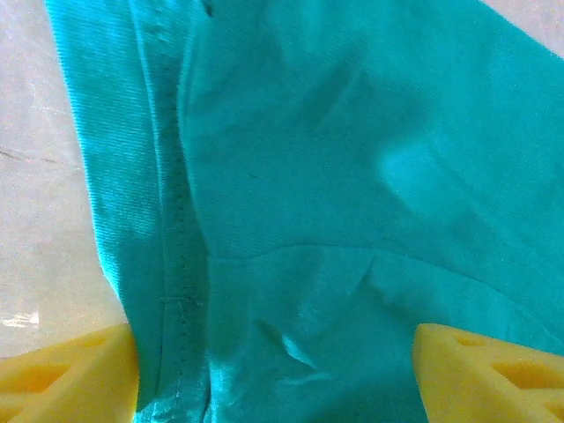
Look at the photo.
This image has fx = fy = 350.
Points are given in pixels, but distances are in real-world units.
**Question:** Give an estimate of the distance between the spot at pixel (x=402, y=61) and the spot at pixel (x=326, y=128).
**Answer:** 29 millimetres.

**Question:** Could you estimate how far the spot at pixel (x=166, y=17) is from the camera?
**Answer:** 74 millimetres.

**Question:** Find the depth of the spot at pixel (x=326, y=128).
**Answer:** 87 millimetres.

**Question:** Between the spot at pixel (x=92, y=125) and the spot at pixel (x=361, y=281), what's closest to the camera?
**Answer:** The spot at pixel (x=92, y=125).

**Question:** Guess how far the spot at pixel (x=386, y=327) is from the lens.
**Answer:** 102 millimetres.

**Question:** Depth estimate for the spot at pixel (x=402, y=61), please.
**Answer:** 93 millimetres.

